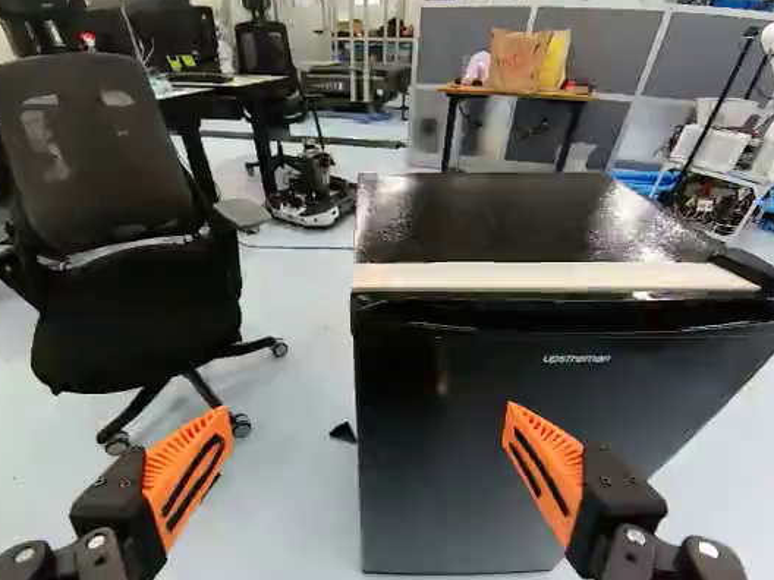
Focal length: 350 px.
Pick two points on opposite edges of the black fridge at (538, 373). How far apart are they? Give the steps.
Actual span ≈ 45.4 cm
Edges: (355, 373), (754, 373)
Span in pixels = 754 - 355 = 399 px
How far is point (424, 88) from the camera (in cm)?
280.9
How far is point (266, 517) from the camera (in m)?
0.930
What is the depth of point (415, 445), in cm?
47.4
